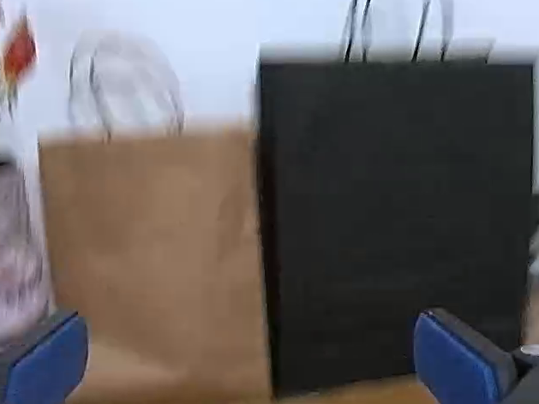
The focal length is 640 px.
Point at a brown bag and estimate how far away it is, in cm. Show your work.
Position in the image: (153, 253)
Opposite edges: (44, 226), (256, 212)
Span in pixels = √((256 − 44)² + (226 − 212)²) = 212 px
Real span ≈ 20.9 cm
Distance from the camera = focal length × real span ÷ span in pixels = 640 × 20.9 ÷ 212 = 63.1 cm
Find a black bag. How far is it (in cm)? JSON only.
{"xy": [396, 168], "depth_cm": 55.7}
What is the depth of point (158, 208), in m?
0.590
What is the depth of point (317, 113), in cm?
54.5
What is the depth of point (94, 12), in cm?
60.5
